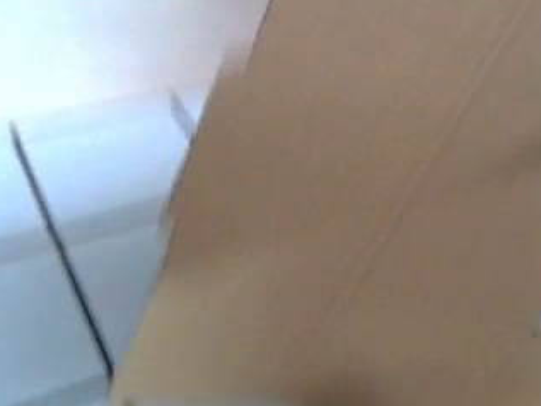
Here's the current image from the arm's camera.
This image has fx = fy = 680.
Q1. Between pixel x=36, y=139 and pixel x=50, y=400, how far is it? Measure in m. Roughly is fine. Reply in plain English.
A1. I'd say 0.19 metres.

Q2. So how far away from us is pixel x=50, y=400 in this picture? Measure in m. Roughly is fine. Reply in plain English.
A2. About 0.29 metres from the camera.

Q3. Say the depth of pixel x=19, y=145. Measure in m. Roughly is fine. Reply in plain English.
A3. 0.43 metres, roughly.

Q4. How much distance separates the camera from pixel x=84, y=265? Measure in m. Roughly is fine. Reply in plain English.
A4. That's 0.35 metres.

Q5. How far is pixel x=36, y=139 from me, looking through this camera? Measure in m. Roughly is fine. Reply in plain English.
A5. Roughly 0.43 metres from the viewpoint.

